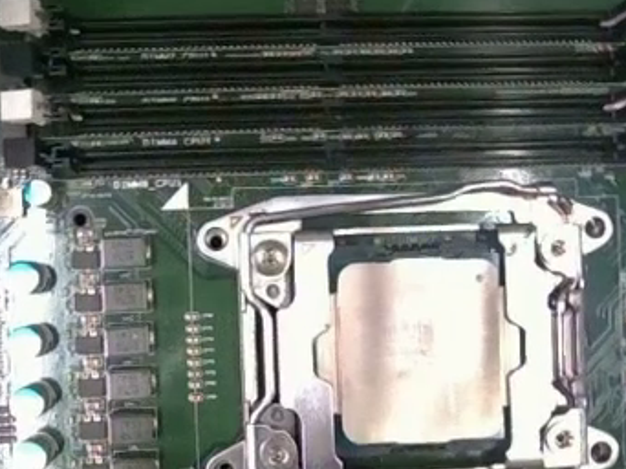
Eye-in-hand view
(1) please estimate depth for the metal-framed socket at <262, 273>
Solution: Close to 17.2 centimetres.
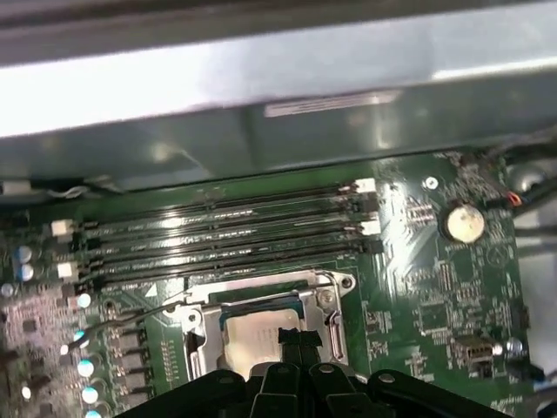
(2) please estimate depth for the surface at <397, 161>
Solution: Close to 18.6 centimetres.
